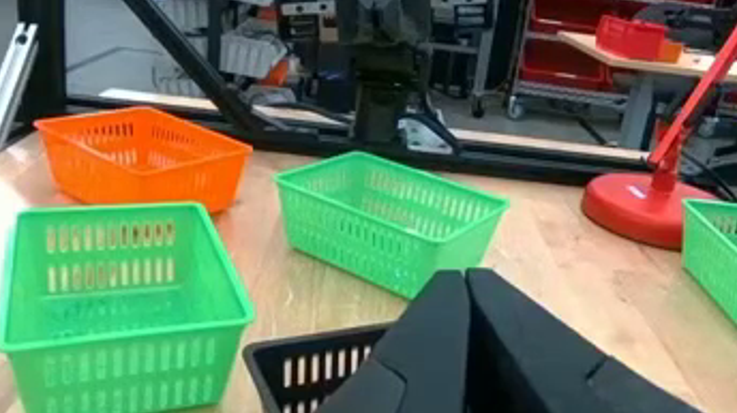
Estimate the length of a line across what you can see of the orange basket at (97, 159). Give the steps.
Real span ≈ 15.7 cm
Edges: (48, 152), (243, 162)
Span in pixels = √((243 - 48)² + (162 - 152)²) = 195 px
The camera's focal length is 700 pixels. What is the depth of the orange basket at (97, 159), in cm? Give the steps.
Depth = focal length · real span / span in pixels = 700 · 15.7 / 195 = 56.4 cm
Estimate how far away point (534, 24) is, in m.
3.519
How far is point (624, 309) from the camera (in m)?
0.503
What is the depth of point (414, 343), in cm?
7.8
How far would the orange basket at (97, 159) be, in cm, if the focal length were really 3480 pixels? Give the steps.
Depth = focal length · real span / span in pixels = 3480 · 15.7 / 195 = 280.2 cm
